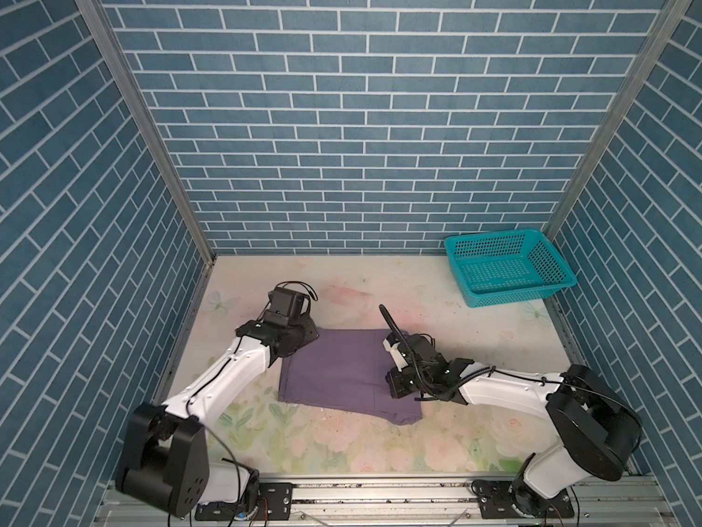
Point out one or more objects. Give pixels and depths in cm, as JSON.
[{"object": "aluminium base rail", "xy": [439, 504], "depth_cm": 76.5}]
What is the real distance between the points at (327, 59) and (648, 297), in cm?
91.8
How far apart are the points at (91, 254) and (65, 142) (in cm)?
21.6
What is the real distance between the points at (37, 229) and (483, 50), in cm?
96.0
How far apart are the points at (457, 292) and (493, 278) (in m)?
0.147
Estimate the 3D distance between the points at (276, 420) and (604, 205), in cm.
104.3
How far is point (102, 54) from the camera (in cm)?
75.5
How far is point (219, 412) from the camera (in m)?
0.493
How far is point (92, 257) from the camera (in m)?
0.722
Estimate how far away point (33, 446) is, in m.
0.593
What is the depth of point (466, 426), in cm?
86.4
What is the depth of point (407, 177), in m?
1.027
